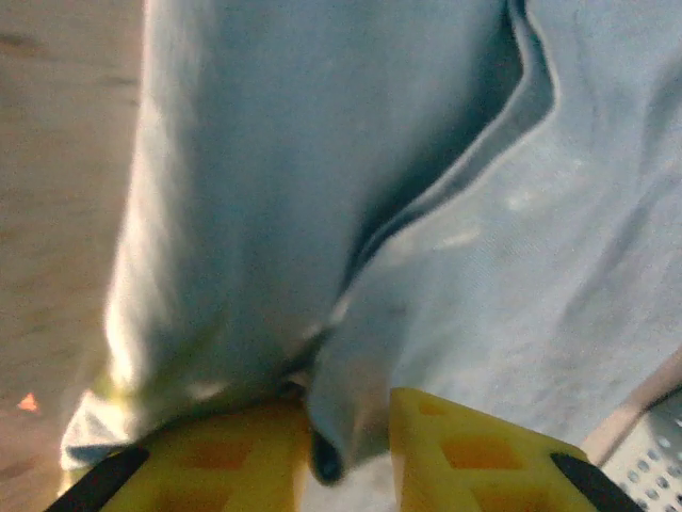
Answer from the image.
<question>When you look at this photo, can you tell me which of the two, pixel x=232, y=80 or pixel x=467, y=219, is positioned farther away from the camera that took it?
A. pixel x=232, y=80
B. pixel x=467, y=219</question>
<answer>B</answer>
<question>Tell me how far into the scene the t-shirt at pixel x=320, y=161 sits, measured from the camera.
A. 3 inches
B. 1 inch</question>
<answer>A</answer>
<question>Report the depth value at pixel x=382, y=417.</question>
<answer>4 inches.</answer>
<question>Which is closer: pixel x=505, y=442, pixel x=421, y=323?
A. pixel x=421, y=323
B. pixel x=505, y=442</question>
<answer>B</answer>
<question>Given pixel x=179, y=318 and pixel x=428, y=352, return the one farther from the camera.
A. pixel x=428, y=352
B. pixel x=179, y=318</question>
<answer>A</answer>
